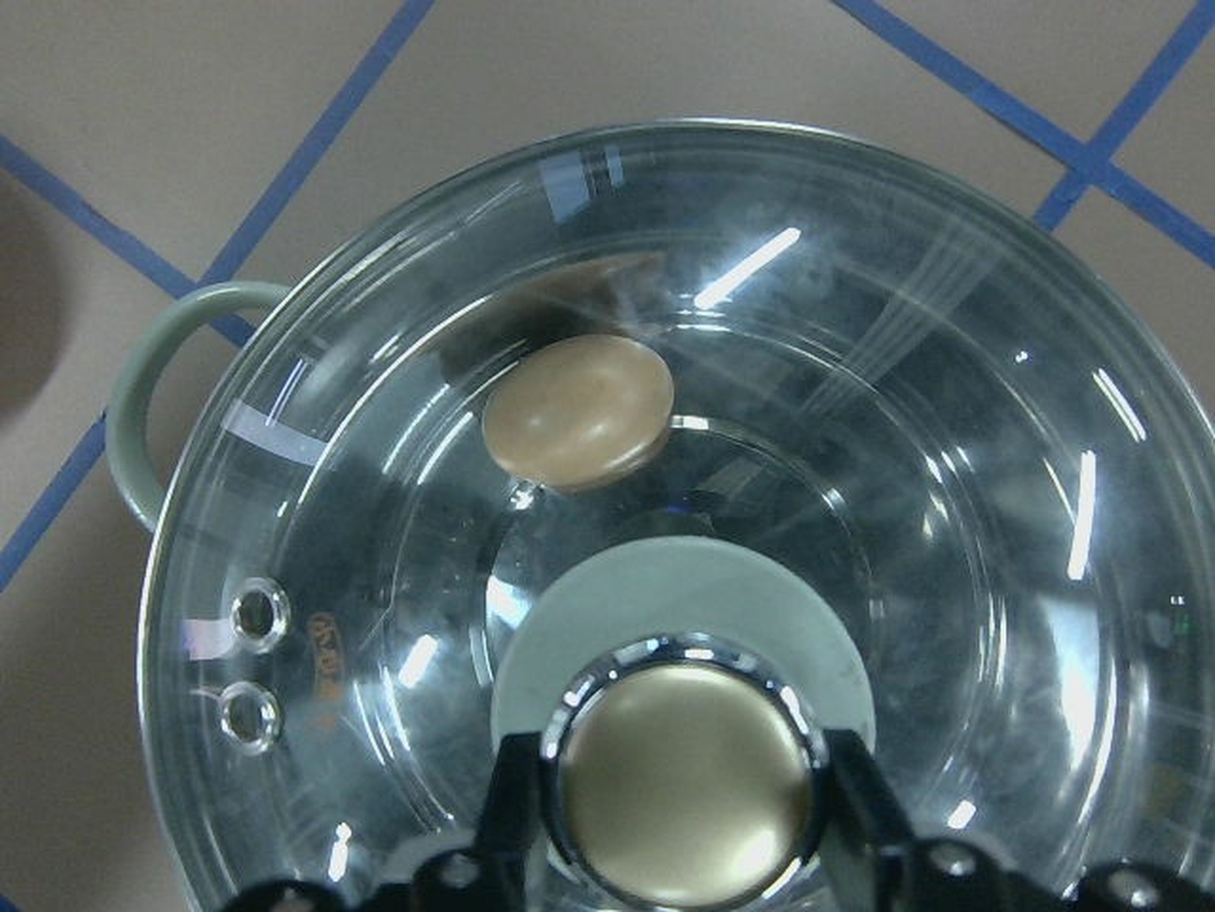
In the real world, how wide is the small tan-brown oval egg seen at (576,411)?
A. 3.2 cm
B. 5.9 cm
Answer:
B
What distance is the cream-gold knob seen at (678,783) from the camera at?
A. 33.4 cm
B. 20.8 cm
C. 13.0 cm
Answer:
C
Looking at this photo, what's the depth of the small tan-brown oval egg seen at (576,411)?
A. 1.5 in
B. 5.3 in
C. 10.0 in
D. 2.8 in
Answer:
C
